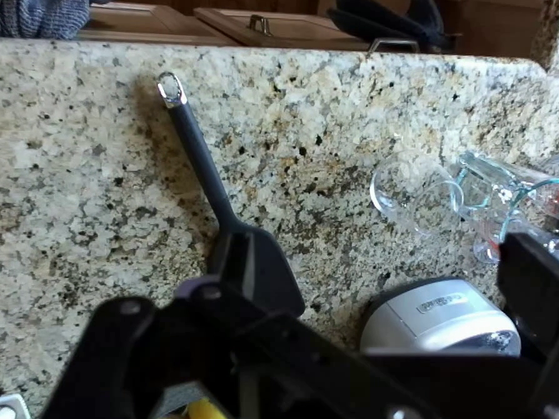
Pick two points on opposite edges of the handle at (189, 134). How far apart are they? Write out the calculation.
True size ≈ 16.8 cm
Edge pixels: (163, 72), (227, 221)
Apparent size = √((227 − 163)² + (221 − 72)²) = 162 px
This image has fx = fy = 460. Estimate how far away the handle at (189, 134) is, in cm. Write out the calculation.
Distance = focal length × true size / apparent size = 460 × 16.8 / 162 = 47.7 cm
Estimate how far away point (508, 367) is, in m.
0.093
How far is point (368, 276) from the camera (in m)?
0.652
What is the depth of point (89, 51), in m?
0.400
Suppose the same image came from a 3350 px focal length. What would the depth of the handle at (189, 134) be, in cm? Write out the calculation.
Distance = focal length × true size / apparent size = 3350 × 16.8 / 162 = 347.4 cm
